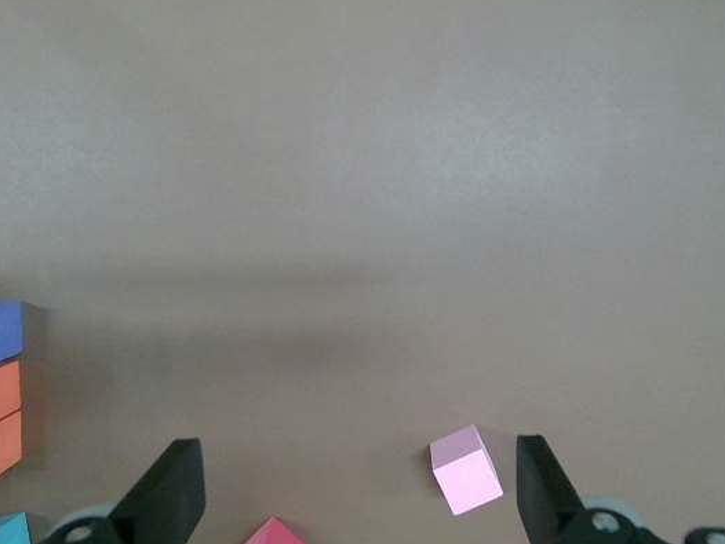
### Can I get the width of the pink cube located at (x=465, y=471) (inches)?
2.4 inches or so.

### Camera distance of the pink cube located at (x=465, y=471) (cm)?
Around 58.6 centimetres.

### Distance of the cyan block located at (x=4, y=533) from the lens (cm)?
Approximately 61.9 centimetres.

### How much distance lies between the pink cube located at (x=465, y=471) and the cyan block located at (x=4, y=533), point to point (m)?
That's roughly 0.542 metres.

